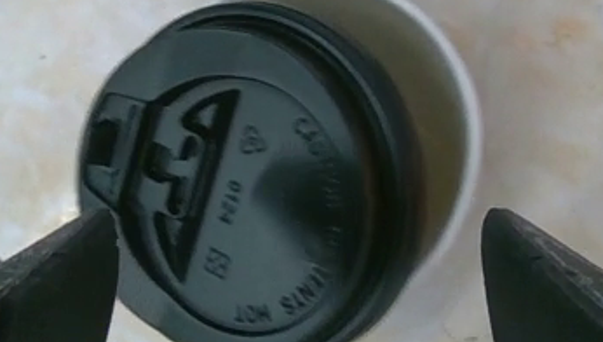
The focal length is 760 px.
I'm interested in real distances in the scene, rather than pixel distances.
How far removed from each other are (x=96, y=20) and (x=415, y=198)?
0.679 feet

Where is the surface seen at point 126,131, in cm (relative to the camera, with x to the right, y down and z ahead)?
(-4.2, -1.0, 18.2)

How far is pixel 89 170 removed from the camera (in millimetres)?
187

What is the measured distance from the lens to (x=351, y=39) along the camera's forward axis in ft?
0.562

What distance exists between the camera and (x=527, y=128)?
0.278 metres

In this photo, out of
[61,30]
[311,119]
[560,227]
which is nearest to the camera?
[311,119]

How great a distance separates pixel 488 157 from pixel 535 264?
6.67 inches

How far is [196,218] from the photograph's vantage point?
180 millimetres

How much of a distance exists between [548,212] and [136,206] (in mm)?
157

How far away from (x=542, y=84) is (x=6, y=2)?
23.3cm

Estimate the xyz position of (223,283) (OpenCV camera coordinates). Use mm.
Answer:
(-18, 26, 177)

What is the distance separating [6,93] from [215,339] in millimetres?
200

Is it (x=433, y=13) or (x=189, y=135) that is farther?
(x=433, y=13)

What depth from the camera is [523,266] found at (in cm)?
12.2

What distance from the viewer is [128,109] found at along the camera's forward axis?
182mm

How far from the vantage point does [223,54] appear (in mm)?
171

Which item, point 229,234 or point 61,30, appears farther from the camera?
point 61,30

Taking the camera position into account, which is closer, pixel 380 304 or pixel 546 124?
pixel 380 304

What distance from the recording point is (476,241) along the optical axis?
279mm

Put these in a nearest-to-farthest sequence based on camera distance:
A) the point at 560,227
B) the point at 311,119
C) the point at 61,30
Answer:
the point at 311,119 → the point at 560,227 → the point at 61,30

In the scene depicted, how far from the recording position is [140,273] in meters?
0.186

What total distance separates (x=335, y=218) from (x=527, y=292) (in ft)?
0.172

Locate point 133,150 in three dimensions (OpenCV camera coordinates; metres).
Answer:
(-0.040, -0.005, 0.182)
